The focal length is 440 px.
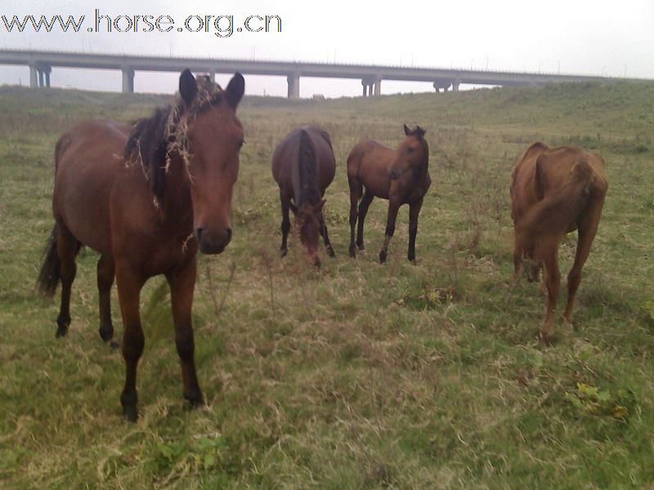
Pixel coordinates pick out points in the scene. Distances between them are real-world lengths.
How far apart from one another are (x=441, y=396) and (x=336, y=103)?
51.1 metres

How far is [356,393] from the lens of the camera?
9.60ft

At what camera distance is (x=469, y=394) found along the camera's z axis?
2910 millimetres

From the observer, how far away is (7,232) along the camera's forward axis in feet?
20.2

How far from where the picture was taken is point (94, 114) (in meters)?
24.6

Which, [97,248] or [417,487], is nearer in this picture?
[417,487]

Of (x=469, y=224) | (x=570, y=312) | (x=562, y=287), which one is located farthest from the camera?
(x=469, y=224)

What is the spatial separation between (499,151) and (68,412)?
47.3ft

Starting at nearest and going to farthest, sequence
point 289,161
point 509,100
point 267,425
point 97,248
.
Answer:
point 267,425 → point 97,248 → point 289,161 → point 509,100

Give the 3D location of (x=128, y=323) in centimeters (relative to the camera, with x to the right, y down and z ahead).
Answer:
(-121, 48, 270)

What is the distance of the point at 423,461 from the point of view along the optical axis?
7.69 feet

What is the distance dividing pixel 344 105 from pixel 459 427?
48.2 m

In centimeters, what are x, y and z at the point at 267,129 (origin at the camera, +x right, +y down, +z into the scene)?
(-261, -508, 1945)

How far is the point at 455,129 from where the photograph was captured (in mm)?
21906

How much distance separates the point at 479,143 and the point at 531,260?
13.6m

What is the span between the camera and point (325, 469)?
223 cm

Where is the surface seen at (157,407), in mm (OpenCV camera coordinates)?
(-1069, 1028, 2789)

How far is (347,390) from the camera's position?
116 inches

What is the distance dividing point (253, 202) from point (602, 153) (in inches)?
461

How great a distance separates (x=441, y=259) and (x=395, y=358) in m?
2.71

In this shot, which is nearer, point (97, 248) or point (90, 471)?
point (90, 471)

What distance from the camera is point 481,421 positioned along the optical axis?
2.64 m

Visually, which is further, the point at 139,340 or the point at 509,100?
the point at 509,100
